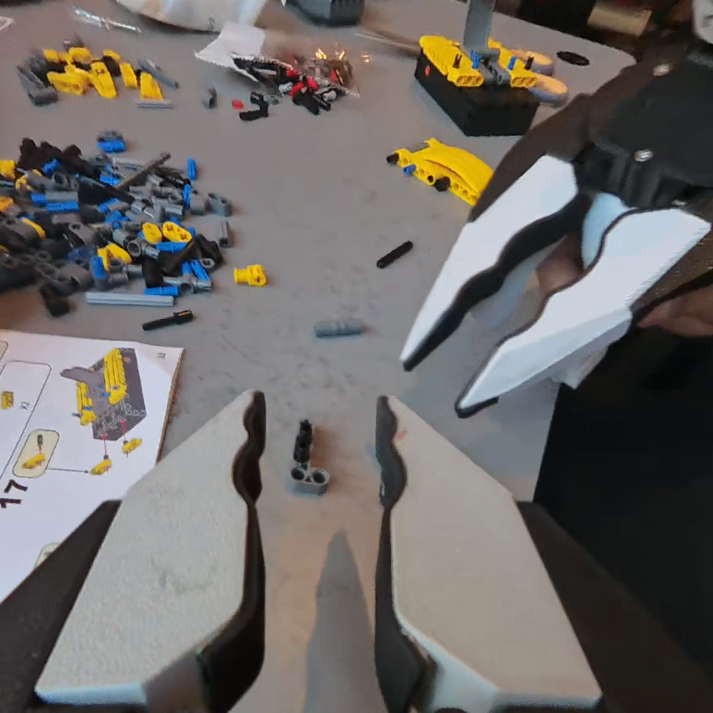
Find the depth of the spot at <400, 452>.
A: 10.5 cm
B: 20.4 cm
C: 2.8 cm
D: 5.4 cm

A

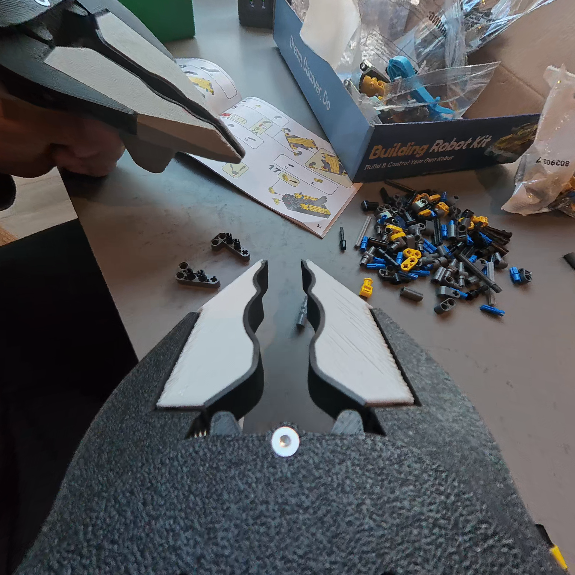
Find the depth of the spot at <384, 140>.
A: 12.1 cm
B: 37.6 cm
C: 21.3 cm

C

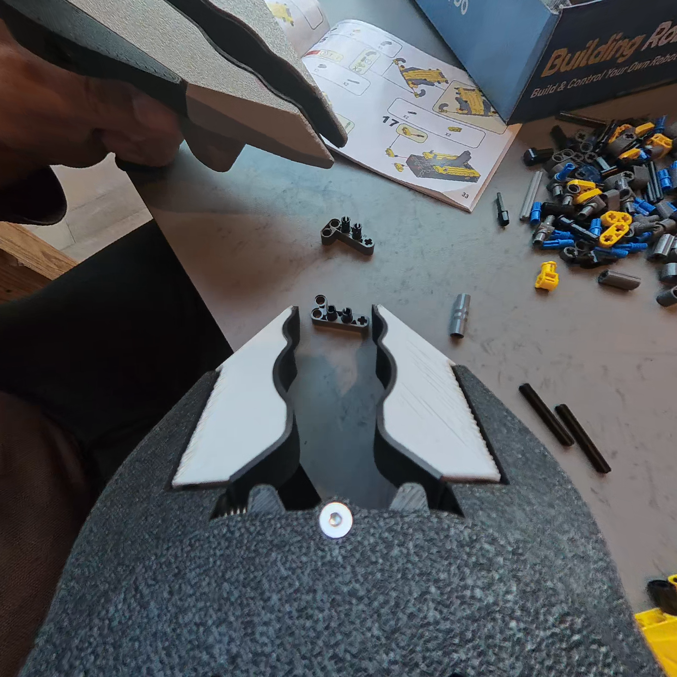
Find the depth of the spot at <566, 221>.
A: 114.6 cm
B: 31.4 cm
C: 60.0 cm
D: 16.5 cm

D

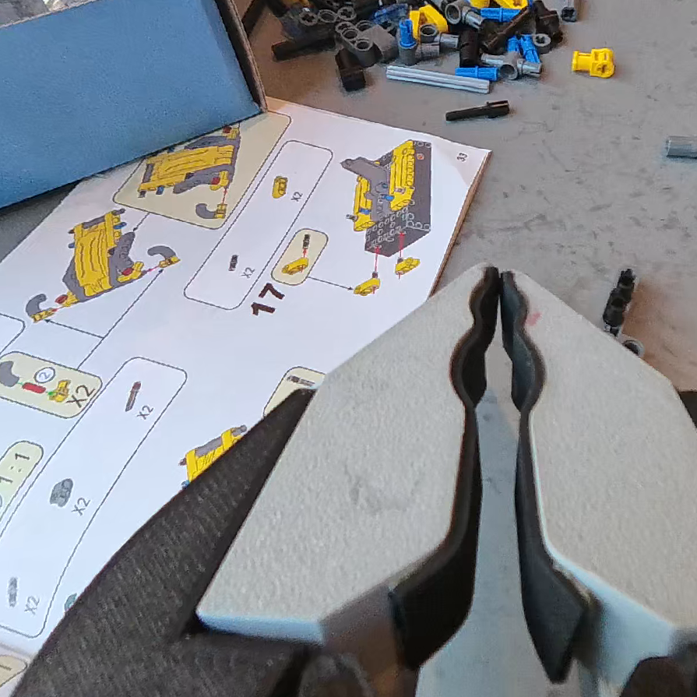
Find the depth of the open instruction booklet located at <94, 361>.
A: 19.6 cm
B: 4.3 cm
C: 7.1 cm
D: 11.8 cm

A

